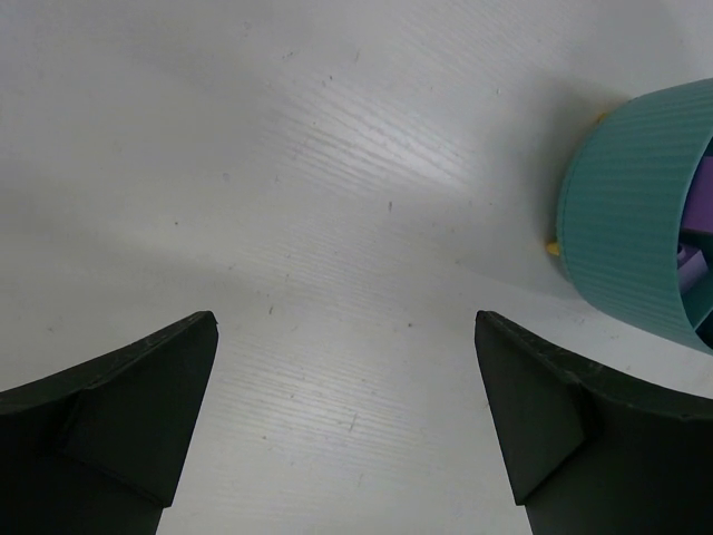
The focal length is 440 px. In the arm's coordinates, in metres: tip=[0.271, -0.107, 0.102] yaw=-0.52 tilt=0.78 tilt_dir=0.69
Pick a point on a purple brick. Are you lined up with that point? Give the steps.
Purple brick: at (696, 206)
Where the gripper would land if lowered straight down: (292, 276)
Gap right in the image ≈ 0.159 m
Gap up in the image ≈ 0.037 m
Image right, in the arm's axes = (cos(yaw), sin(yaw)) = (cos(-0.52), sin(-0.52)) = (0.868, -0.497)
Image up, in the arm's axes = (-sin(yaw), cos(yaw)) = (0.497, 0.868)
Move = gap right × image right + gap up × image up = 0.159 × (0.868, -0.497) + 0.037 × (0.497, 0.868) = (0.156, -0.047) m
Target = tip + move = (0.271, -0.107) + (0.156, -0.047) = (0.427, -0.154) m
Length of the move = √(0.156² + (-0.047)²) = 0.163 m
Lined up (within 0.02 m)? 0.163 ≥ 0.02, so no
